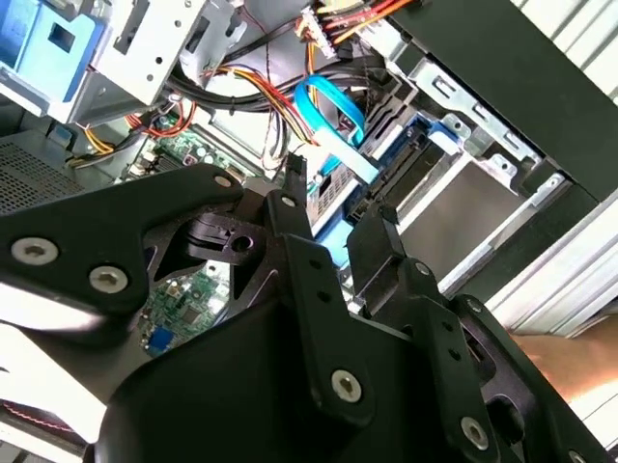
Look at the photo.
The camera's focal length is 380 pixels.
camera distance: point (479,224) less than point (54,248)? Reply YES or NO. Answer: NO.
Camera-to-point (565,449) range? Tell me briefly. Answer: 7.9 centimetres, roughly.
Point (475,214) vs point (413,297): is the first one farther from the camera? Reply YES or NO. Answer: YES.
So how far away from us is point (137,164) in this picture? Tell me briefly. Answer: Looks like 35.4 centimetres.
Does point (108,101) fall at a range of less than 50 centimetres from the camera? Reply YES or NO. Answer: YES.
